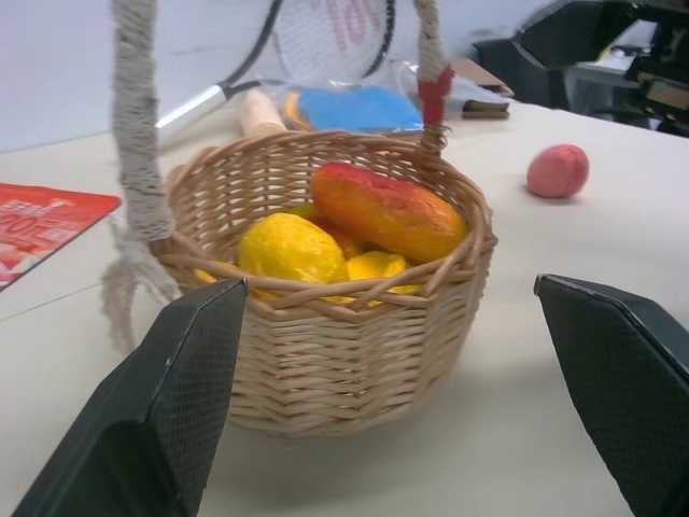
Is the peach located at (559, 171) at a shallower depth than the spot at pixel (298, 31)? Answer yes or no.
yes
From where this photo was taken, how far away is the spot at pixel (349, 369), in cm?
20.1
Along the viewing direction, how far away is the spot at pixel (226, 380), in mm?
85
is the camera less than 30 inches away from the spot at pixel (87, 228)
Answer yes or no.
yes
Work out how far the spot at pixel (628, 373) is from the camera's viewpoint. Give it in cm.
6.9
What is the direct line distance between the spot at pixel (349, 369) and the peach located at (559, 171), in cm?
38.3
